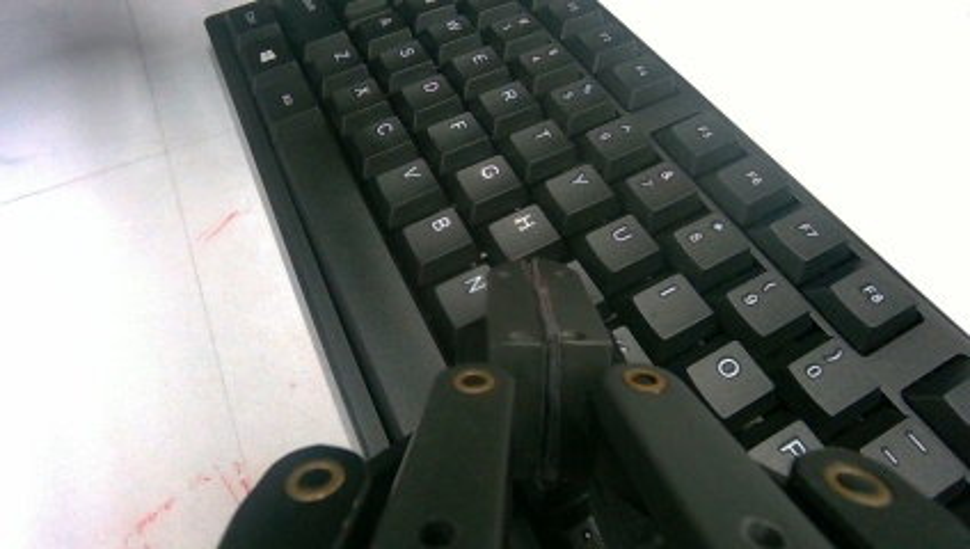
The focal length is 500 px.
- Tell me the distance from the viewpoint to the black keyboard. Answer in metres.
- 0.137 m
